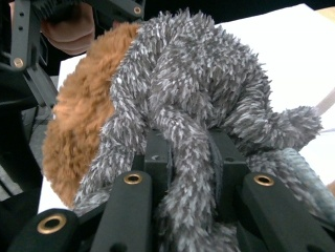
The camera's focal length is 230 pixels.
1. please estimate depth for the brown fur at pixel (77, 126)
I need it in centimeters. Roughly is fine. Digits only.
14
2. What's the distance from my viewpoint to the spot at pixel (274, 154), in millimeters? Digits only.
96
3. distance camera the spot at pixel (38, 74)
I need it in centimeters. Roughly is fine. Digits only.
15
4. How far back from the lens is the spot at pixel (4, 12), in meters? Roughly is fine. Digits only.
0.16
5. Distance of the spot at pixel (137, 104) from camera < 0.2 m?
Yep
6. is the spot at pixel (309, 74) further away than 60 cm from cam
Nope
